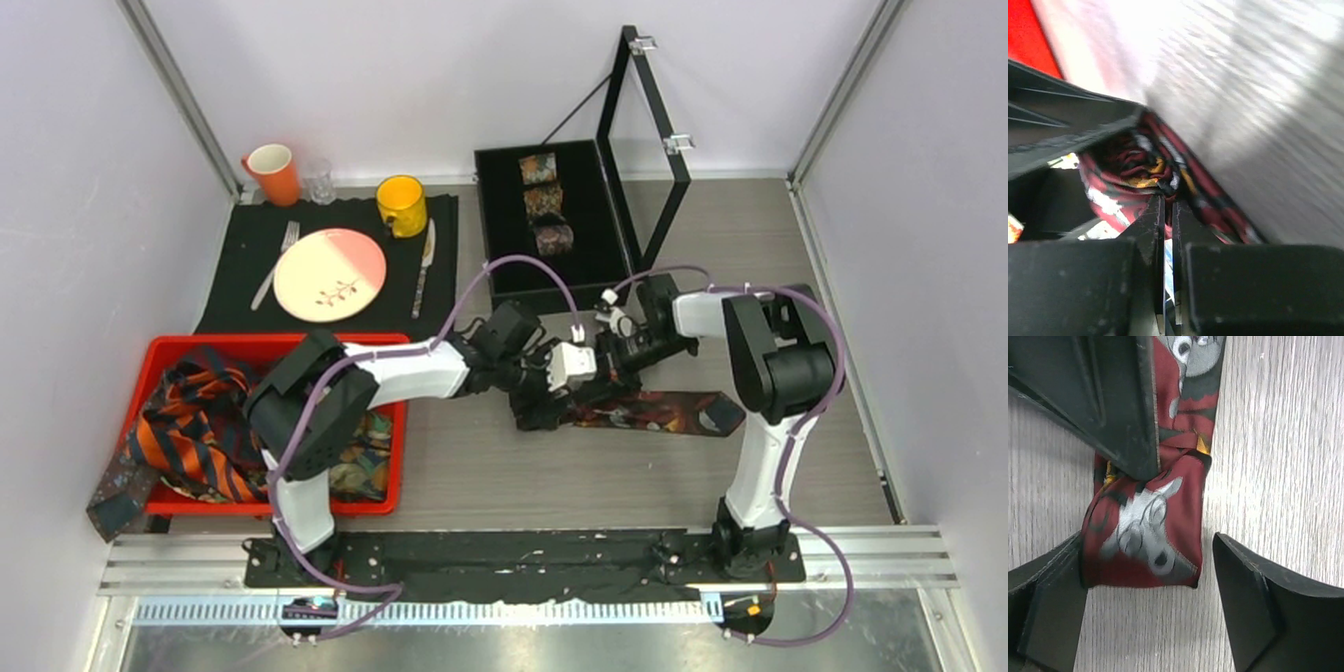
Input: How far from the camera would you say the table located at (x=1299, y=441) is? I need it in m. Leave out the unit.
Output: 0.167
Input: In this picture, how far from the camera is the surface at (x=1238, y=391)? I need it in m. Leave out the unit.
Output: 0.162
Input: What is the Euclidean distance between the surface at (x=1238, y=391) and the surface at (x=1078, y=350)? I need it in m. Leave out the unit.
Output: 0.099
